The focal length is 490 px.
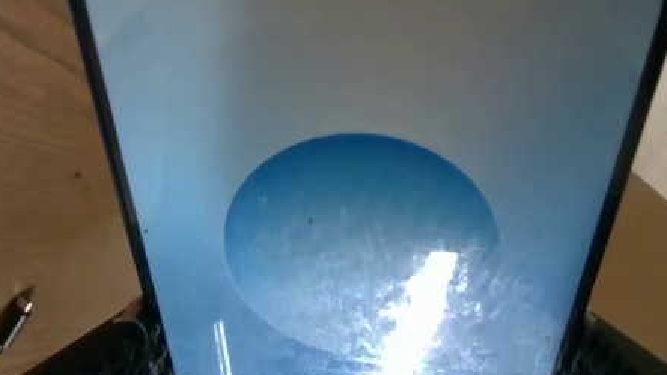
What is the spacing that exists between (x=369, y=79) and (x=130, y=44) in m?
0.032

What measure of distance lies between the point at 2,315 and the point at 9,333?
0.023 metres

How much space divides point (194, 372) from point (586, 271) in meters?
0.074

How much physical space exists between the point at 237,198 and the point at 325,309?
0.083ft

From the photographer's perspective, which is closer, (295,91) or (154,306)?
(295,91)

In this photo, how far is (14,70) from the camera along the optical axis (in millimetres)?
177

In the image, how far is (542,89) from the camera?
64 mm

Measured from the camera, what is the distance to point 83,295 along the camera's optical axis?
31.4 centimetres

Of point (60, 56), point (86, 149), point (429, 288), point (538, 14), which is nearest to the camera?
point (538, 14)

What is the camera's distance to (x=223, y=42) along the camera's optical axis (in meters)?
0.065

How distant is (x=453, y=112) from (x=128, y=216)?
54 mm

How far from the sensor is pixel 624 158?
6.8 cm

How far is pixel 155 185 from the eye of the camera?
7.7 cm

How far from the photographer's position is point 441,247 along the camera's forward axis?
7.7 cm

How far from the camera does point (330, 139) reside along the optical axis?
7.1 centimetres

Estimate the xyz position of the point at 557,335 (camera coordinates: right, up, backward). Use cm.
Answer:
(3.9, -2.6, -8.3)

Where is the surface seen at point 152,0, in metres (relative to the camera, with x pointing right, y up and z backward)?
(-0.023, 0.024, -0.063)

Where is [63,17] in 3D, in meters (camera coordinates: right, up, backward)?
(-0.093, 0.059, -0.172)

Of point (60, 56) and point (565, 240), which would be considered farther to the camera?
point (60, 56)

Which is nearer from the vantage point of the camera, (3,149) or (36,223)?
(3,149)

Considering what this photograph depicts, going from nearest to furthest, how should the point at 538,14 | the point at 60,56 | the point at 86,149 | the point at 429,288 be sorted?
1. the point at 538,14
2. the point at 429,288
3. the point at 60,56
4. the point at 86,149

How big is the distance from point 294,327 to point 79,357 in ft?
0.110

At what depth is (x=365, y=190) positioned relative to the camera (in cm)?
7.4
